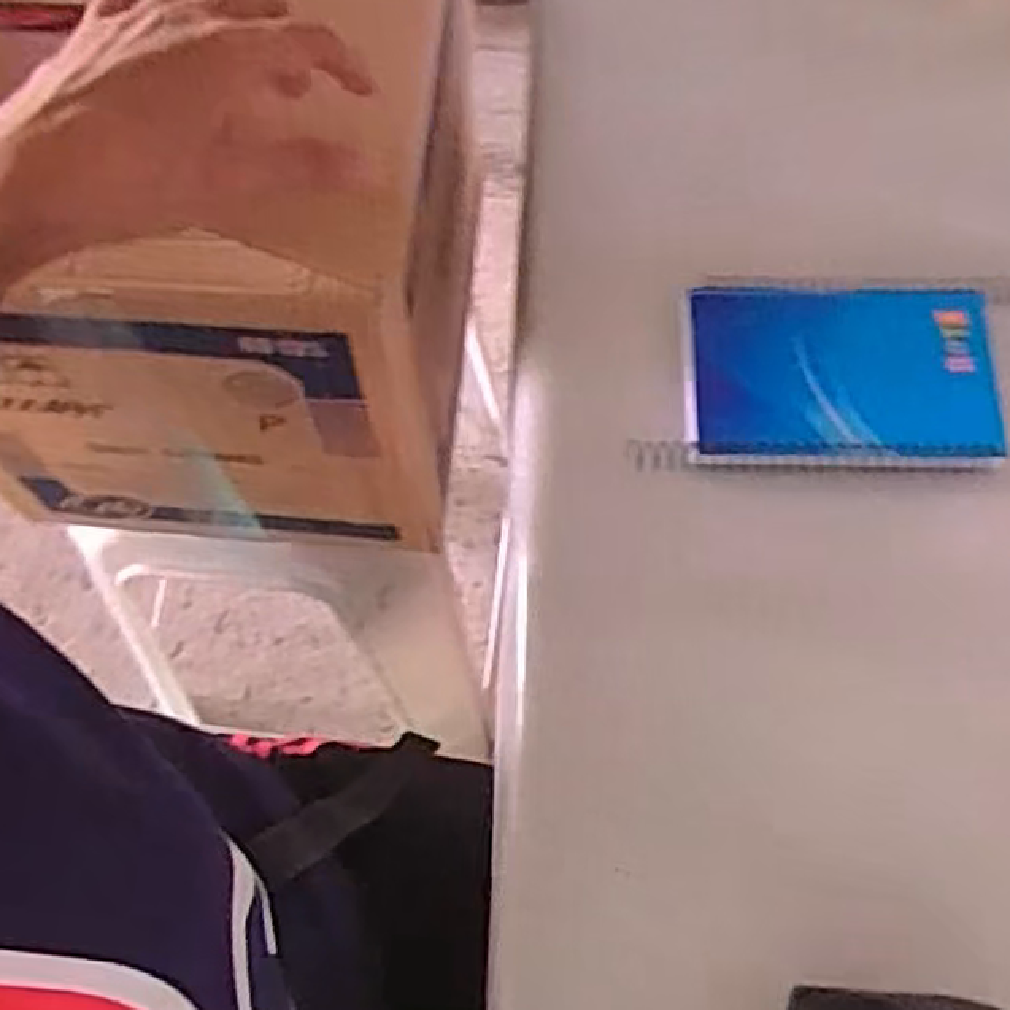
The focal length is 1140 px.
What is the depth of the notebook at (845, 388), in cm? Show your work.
Edge pixels: (687, 375), (997, 380)
Physical size ≈ 13.6 cm
Apparent size = sqrt((997 - 687)^2 + (380 - 375)^2) = 310 px
Depth = focal length * physical size / apparent size = 1140 * 13.6 / 310 = 50.0 cm
